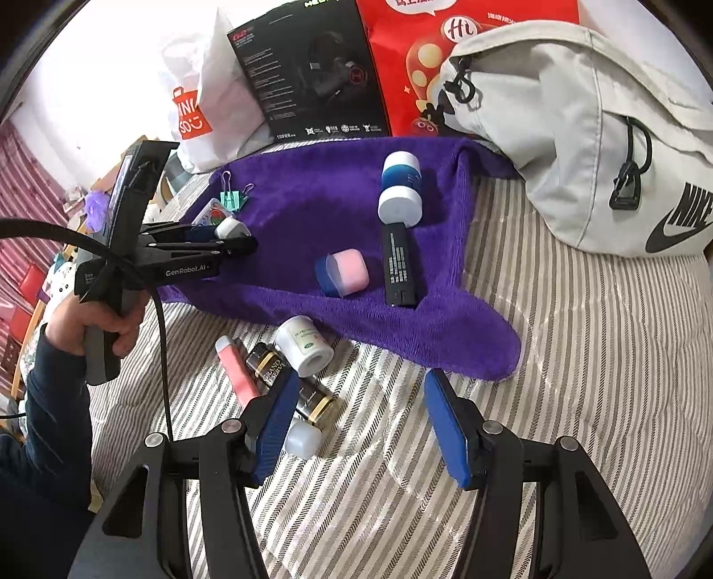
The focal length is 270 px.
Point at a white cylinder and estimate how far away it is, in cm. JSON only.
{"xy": [308, 352], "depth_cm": 16.2}
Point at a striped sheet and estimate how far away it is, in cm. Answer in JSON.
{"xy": [578, 364], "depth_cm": 13.8}
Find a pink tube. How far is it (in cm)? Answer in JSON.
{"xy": [246, 390], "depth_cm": 17.5}
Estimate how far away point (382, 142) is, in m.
0.256
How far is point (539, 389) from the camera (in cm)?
13.9
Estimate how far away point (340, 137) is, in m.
0.352
